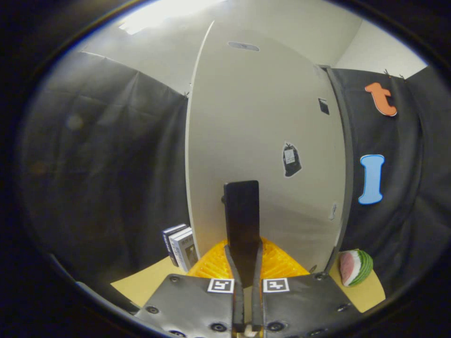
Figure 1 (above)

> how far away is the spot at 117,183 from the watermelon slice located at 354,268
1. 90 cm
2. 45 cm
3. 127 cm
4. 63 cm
3
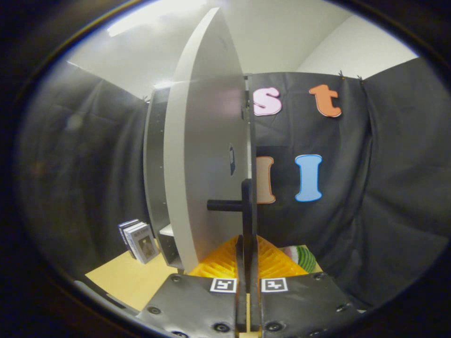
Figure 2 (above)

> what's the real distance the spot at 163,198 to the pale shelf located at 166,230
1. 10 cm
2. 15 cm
2
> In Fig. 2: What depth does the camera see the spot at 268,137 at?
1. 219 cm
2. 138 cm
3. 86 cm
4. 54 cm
3
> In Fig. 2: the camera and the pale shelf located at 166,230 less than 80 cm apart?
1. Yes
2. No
1
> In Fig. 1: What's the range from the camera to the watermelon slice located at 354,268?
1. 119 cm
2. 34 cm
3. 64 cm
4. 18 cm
2
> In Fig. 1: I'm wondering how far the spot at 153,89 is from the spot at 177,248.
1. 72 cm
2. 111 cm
2
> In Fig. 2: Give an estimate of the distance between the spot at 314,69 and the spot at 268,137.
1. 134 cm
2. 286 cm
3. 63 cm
1
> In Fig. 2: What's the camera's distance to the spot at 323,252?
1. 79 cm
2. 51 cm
1
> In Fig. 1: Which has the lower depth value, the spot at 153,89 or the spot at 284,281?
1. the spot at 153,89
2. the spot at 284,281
2
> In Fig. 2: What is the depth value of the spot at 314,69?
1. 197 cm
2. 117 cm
2
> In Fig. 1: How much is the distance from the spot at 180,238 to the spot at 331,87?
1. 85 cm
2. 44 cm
1
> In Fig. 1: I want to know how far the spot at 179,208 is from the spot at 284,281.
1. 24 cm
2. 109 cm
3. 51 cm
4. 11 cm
2
